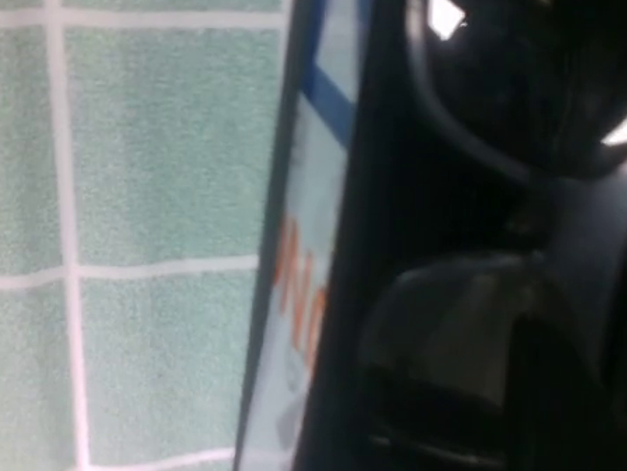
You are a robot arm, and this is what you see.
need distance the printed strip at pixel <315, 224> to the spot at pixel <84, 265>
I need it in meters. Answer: 0.048m
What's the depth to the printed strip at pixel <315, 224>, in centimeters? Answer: 13.9cm
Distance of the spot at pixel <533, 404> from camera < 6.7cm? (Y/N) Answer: N
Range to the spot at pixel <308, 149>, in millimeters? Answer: 142mm
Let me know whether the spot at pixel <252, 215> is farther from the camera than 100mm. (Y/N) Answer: Y
